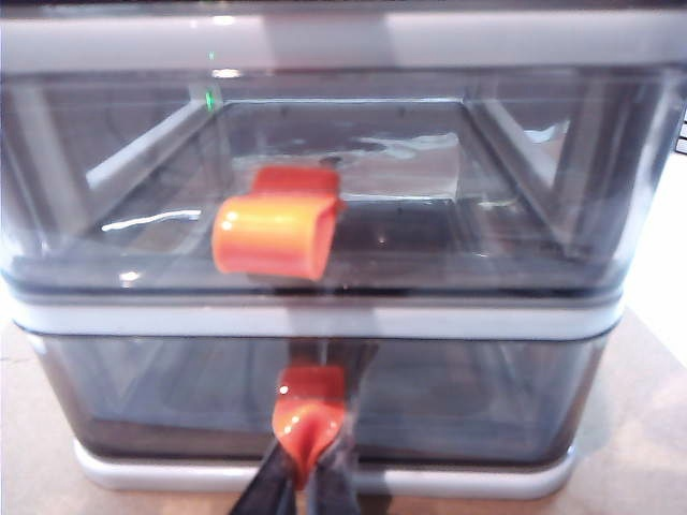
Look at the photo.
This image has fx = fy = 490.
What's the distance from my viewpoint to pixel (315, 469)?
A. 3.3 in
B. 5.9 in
A. 3.3 in
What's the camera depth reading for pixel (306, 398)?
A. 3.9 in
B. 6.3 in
A. 3.9 in
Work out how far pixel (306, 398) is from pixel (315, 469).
0.7 in
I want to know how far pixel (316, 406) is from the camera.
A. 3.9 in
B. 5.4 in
A. 3.9 in
